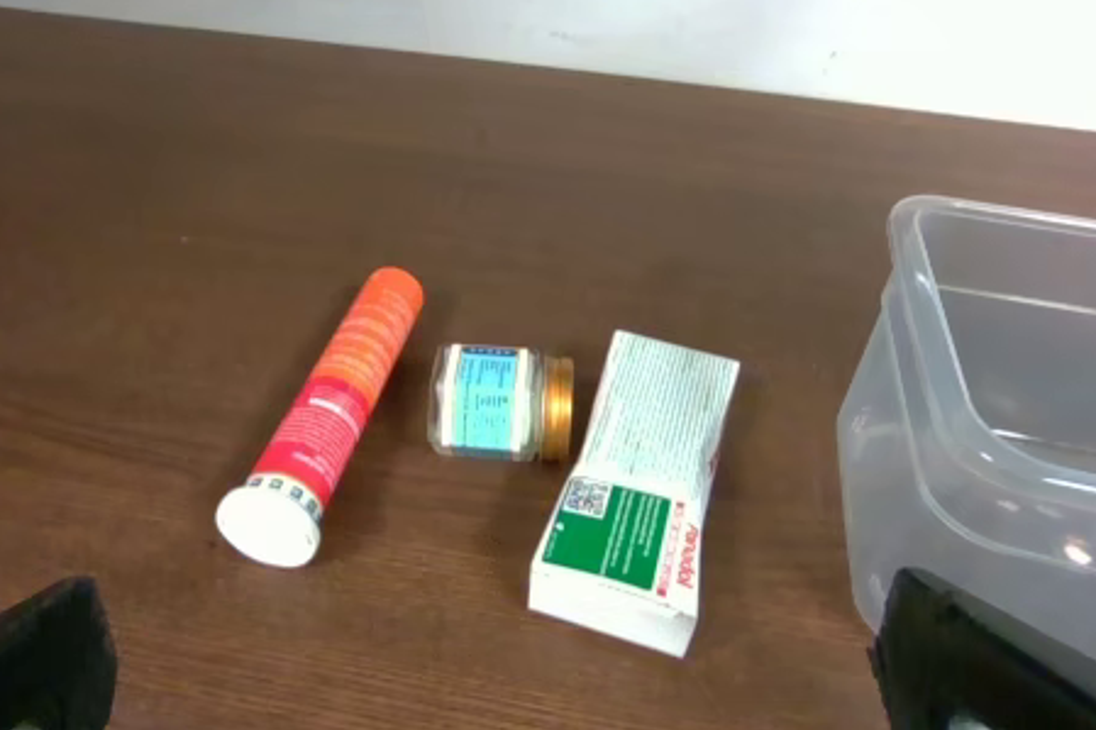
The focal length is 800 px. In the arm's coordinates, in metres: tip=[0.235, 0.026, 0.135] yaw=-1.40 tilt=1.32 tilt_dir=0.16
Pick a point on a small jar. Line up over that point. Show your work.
Small jar: pixel (496, 384)
Going straight down, the gripper lands: below the image
Offset right in the image: about 0.005 m
Offset up in the image: about 0.153 m
Image right, in the arm's axes = (cos(yaw), sin(yaw)) = (cos(-1.40), sin(-1.40)) = (0.170, -0.985)
Image up, in the arm's axes = (-sin(yaw), cos(yaw)) = (0.985, 0.170)
Move = offset right * image right + offset up * image up = 0.005 * (0.170, -0.985) + 0.153 * (0.985, 0.170) = (0.152, 0.021) m
Goal = tip + move = (0.235, 0.026) + (0.152, 0.021) = (0.387, 0.047) m
Distance to move = sqrt(0.152^2 + 0.021^2) = 0.153 m
Lined up already (within 0.02 m)? 0.153 >= 0.02, so no
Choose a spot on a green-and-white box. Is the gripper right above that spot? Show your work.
Green-and-white box: pixel (616, 562)
Going straight down, the gripper lands: below the image
Offset right in the image: about 0.043 m
Offset up in the image: about 0.088 m
Image right, in the arm's axes = (cos(yaw), sin(yaw)) = (cos(-1.40), sin(-1.40)) = (0.170, -0.985)
Image up, in the arm's axes = (-sin(yaw), cos(yaw)) = (0.985, 0.170)
Move = offset right * image right + offset up * image up = 0.043 * (0.170, -0.985) + 0.088 * (0.985, 0.170) = (0.094, -0.027) m
Goal = tip + move = (0.235, 0.026) + (0.094, -0.027) = (0.329, -0.001) m
Distance to move = sqrt(0.094^2 + (-0.027)^2) = 0.098 m
Lined up (within 0.02 m)? 0.098 >= 0.02, so no
